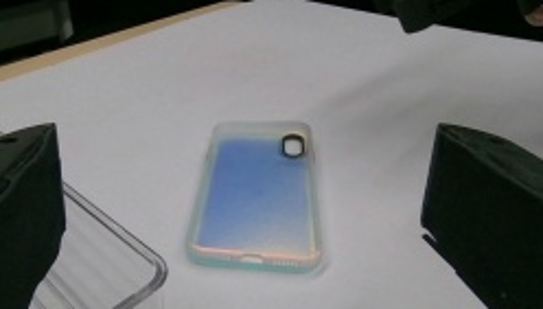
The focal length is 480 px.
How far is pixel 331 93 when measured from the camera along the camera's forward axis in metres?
0.45

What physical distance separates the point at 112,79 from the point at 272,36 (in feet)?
0.71

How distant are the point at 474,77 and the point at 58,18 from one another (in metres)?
1.69

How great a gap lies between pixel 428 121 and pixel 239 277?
23.1cm

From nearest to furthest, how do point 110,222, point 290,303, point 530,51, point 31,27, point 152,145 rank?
point 110,222 → point 290,303 → point 152,145 → point 530,51 → point 31,27

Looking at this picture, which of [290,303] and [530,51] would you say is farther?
[530,51]

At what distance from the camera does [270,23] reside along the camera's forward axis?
2.071 feet

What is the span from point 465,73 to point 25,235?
0.49m

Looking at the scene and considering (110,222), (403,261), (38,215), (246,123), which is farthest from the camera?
(246,123)

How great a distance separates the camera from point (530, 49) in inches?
22.18

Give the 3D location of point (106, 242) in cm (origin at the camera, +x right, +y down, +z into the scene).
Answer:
(-6.2, 3.3, 17.3)

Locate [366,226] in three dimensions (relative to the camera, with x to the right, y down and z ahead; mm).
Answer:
(55, 43, 290)

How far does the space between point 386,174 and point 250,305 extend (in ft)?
0.49

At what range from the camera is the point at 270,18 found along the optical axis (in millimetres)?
651

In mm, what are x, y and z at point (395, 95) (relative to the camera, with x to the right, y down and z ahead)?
(110, -54, 448)

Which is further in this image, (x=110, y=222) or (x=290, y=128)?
(x=290, y=128)

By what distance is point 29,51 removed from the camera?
1828 mm

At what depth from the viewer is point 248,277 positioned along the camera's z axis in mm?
251

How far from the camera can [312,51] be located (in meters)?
0.54

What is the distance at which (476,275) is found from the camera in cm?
9.2

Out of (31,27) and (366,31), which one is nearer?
(366,31)

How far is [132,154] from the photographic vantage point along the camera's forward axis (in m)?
0.35

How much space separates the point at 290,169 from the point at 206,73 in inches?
7.42
